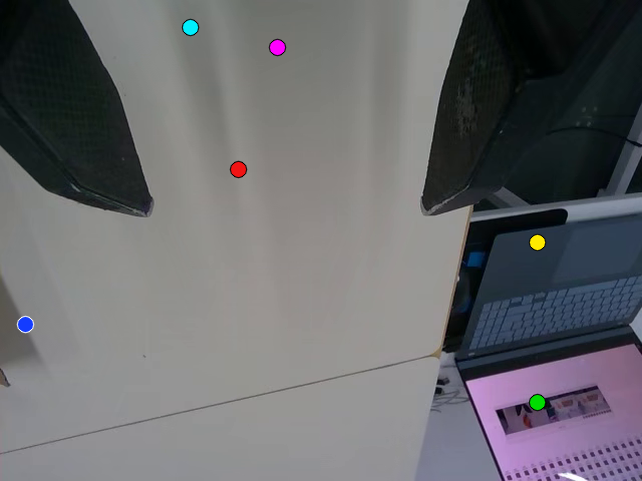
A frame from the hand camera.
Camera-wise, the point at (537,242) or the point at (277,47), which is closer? the point at (277,47)
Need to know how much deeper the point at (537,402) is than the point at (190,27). about 0.416 meters
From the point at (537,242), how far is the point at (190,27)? about 0.477 meters
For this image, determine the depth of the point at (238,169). about 0.207 meters
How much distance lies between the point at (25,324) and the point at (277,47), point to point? about 0.209 meters
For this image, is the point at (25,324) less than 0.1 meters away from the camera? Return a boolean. false
